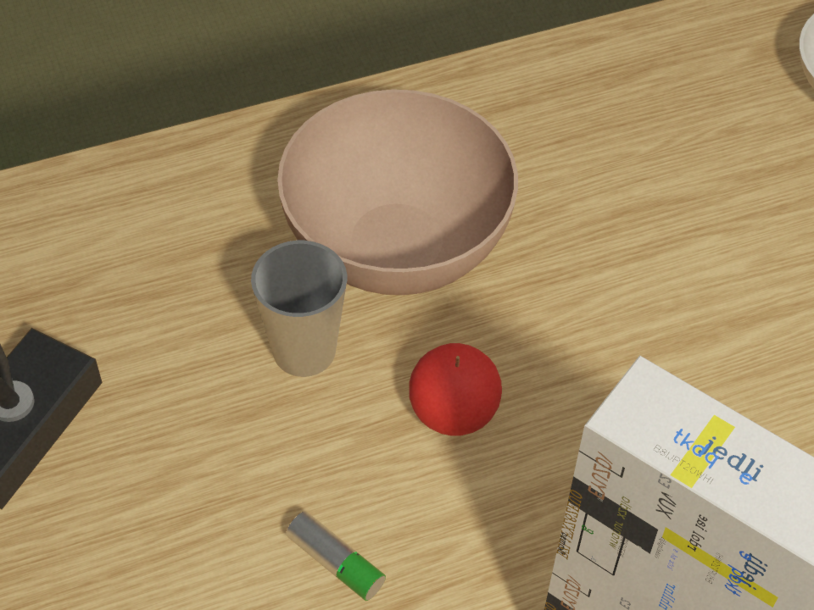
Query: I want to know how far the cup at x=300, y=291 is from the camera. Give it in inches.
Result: 41.4
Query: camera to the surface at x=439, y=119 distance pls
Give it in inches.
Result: 44.4
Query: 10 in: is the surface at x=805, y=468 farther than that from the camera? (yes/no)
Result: yes
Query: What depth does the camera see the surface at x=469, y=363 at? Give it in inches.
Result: 39.2
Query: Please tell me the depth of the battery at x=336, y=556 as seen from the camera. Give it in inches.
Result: 37.5
